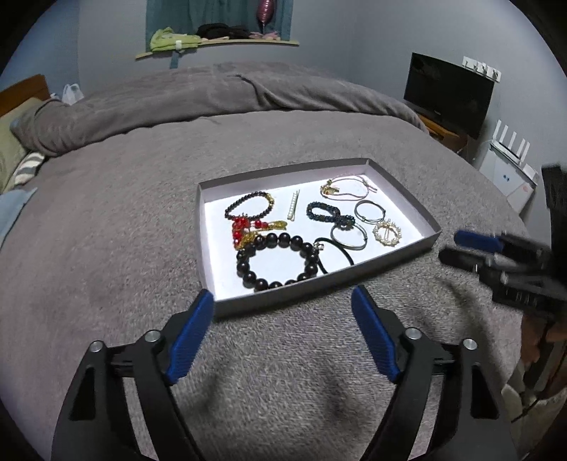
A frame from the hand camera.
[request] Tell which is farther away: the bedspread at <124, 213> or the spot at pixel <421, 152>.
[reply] The spot at pixel <421, 152>.
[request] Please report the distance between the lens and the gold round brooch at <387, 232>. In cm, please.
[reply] 27.2 cm.
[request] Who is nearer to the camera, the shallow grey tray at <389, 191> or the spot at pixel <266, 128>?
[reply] The shallow grey tray at <389, 191>.
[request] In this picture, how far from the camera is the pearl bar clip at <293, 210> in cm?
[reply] 29.5 cm.
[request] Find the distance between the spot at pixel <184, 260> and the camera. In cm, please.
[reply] 23.5 cm.
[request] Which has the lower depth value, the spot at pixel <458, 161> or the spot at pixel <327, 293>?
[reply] The spot at pixel <327, 293>.
